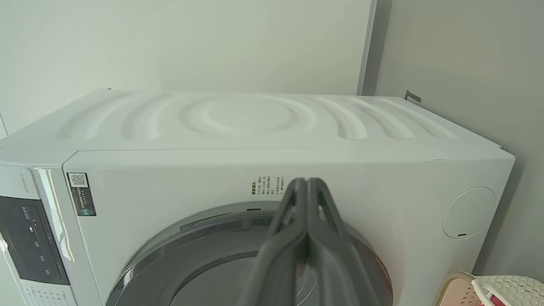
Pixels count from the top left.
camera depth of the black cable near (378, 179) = Not in view.
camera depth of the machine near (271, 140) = 41.0 cm.
